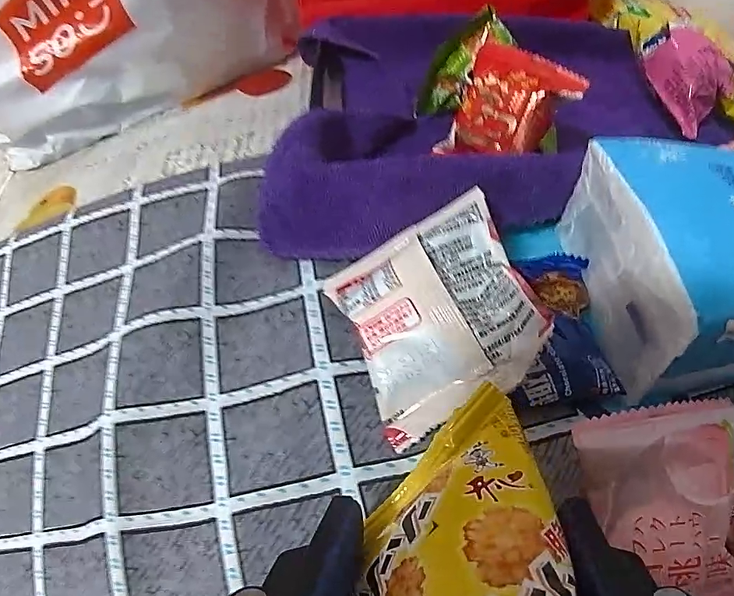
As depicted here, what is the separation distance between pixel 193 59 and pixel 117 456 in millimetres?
272

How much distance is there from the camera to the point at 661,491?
4.12 inches

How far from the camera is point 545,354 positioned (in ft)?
0.475

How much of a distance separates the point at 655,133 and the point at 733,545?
24.5cm

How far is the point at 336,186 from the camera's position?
176 mm

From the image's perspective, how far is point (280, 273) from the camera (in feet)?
0.638

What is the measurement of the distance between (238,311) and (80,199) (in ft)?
0.557

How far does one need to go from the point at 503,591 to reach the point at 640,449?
2.73 inches

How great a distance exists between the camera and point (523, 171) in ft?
0.568

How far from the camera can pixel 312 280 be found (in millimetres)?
191

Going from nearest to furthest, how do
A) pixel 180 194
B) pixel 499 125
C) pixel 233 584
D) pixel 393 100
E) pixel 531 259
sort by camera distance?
pixel 233 584
pixel 531 259
pixel 499 125
pixel 180 194
pixel 393 100

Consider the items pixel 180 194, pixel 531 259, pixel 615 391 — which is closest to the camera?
pixel 615 391

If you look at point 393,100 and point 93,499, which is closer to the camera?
point 93,499

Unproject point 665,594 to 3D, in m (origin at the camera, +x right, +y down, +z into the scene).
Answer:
(0.050, 0.050, 0.059)

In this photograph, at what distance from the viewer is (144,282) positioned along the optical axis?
19.8 cm

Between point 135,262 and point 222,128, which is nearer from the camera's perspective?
point 135,262

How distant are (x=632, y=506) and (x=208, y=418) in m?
0.139

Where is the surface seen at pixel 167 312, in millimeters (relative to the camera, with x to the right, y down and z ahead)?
(-83, 3, 186)

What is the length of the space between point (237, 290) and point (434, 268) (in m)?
0.084

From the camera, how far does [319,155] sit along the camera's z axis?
0.610ft

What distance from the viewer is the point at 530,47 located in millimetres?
313

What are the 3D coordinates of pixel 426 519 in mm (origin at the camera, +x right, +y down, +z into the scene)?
(12, 47, 93)

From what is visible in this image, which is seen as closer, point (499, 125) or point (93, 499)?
point (93, 499)
